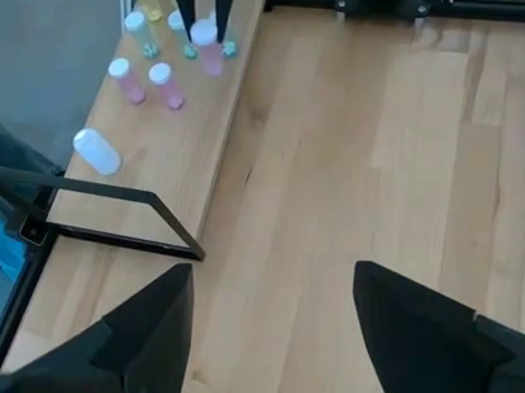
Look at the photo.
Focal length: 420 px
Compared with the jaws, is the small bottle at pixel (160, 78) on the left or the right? Left
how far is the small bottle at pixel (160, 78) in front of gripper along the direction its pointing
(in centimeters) About 42.1 centimeters
